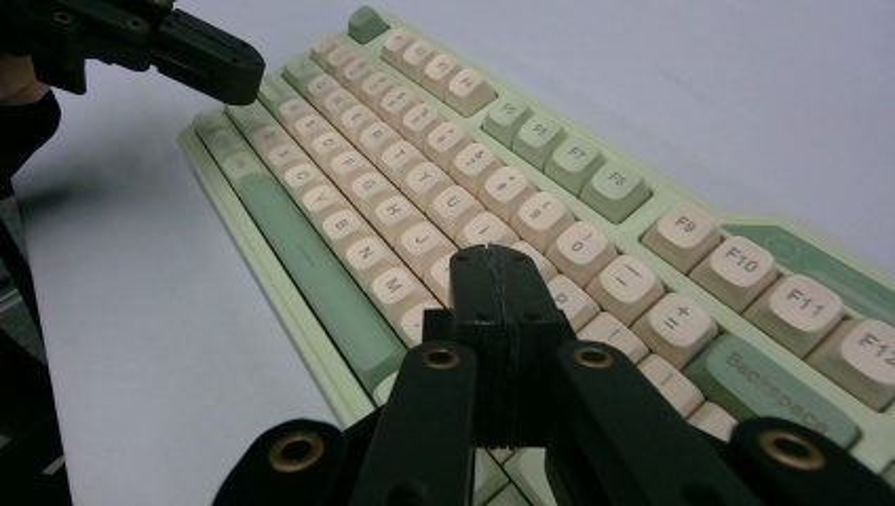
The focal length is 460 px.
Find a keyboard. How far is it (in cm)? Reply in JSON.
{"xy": [393, 161], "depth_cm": 19.6}
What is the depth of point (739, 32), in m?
0.259
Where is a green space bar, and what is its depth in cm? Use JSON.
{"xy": [362, 334], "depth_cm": 15.4}
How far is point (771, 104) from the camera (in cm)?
22.3
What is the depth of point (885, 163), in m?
0.193
